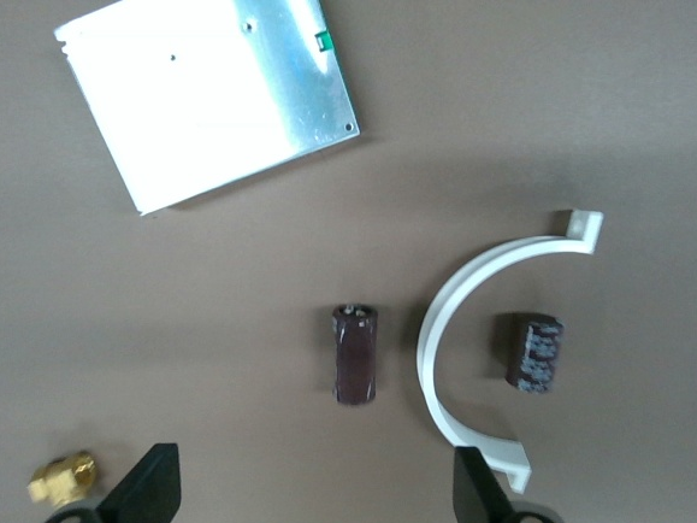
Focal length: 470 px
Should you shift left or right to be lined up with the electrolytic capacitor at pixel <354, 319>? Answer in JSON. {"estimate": "right"}
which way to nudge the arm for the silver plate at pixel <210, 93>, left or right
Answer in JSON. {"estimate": "left"}
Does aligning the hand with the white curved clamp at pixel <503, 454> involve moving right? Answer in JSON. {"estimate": true}
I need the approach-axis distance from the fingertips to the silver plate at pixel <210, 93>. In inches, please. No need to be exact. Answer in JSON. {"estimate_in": 4}
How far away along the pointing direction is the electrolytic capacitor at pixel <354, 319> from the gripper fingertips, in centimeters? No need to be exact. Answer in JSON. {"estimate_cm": 13}
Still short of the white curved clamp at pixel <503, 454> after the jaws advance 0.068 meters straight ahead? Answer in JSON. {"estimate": true}
